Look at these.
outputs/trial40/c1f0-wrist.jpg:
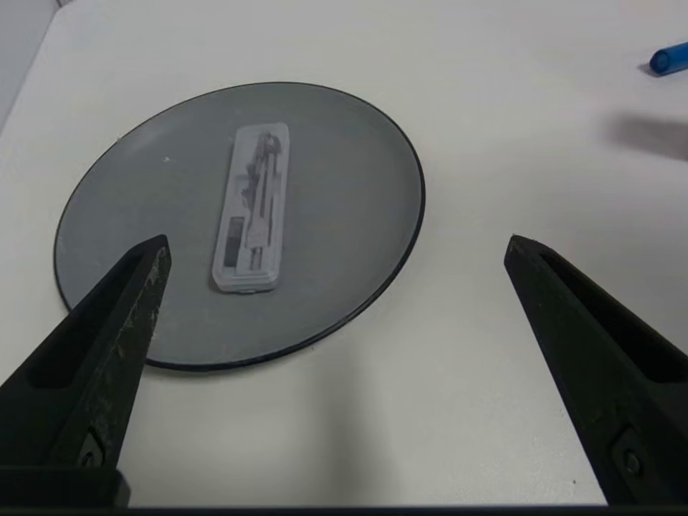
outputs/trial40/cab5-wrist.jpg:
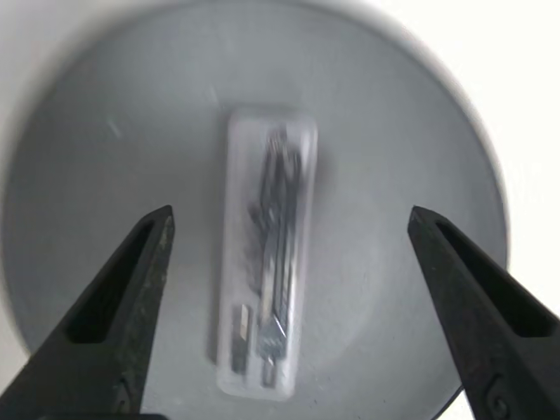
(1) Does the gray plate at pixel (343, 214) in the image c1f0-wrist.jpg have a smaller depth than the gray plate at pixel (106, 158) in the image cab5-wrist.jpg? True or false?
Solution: false
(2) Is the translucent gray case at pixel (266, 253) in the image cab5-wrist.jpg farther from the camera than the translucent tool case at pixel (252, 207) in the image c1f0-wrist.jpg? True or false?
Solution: false
